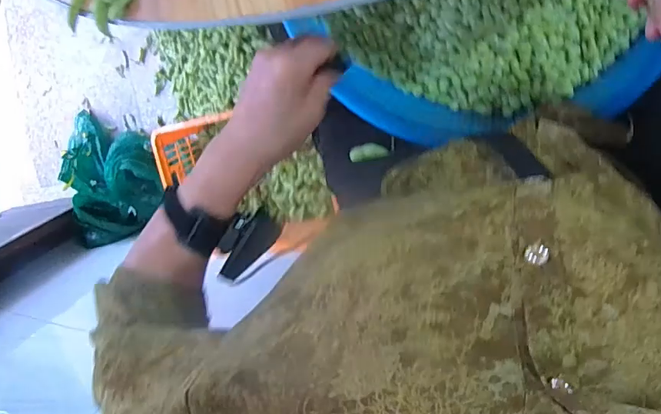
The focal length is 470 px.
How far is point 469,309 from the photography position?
20.8 cm

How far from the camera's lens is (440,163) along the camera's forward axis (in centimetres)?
39.5

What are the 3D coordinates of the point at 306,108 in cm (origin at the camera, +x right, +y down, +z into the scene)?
(-1.9, -7.3, 35.4)

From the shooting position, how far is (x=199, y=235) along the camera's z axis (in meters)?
0.364

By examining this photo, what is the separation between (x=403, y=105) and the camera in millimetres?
471

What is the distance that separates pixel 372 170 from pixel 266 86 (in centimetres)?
21.4

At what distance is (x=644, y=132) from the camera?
0.397m

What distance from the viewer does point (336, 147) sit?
0.527 m

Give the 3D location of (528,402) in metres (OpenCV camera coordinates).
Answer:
(0.070, 0.077, 0.158)

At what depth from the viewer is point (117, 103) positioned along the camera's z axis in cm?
141.1

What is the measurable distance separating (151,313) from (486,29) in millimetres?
395

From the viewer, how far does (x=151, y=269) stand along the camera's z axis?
35.4cm

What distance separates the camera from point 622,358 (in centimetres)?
16.7

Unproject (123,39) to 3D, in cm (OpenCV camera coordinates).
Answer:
(-66.5, -47.8, 129.9)
